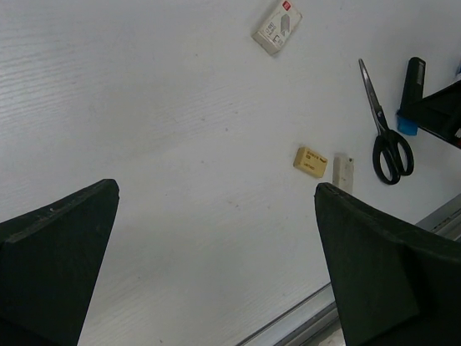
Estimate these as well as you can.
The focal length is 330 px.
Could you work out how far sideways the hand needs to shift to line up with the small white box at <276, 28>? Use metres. I need to move sideways to line up with the small white box at <276, 28>, and the move is 0.054 m right.
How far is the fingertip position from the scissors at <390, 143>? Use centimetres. The scissors at <390, 143> is located 32.3 cm from the end effector's fingertips.
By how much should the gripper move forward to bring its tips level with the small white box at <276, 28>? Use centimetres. Looking down the gripper's axis, the fingertips are behind the small white box at <276, 28> by 21.8 cm.
